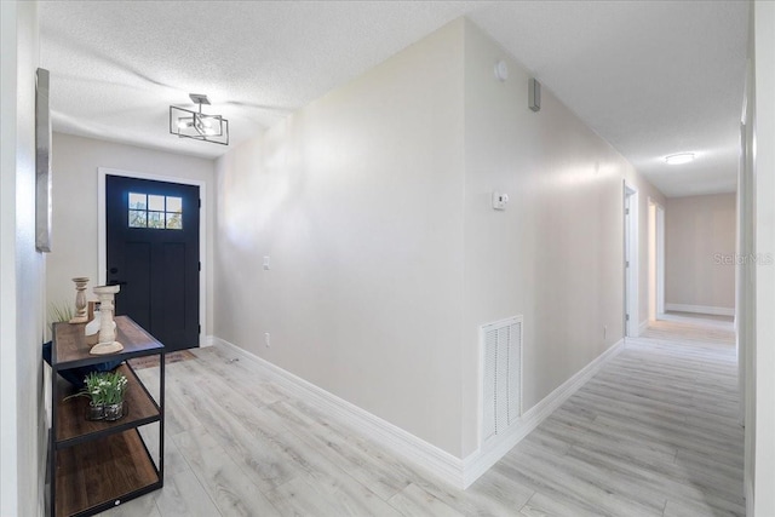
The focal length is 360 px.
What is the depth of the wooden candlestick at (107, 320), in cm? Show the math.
Edge pixels: (106, 285), (106, 354)
Real span ≈ 33.6 cm
Apparent span = 354 − 285 = 69 px
Depth = focal length × real span / apparent span = 360 × 33.6 / 69 = 175.3 cm
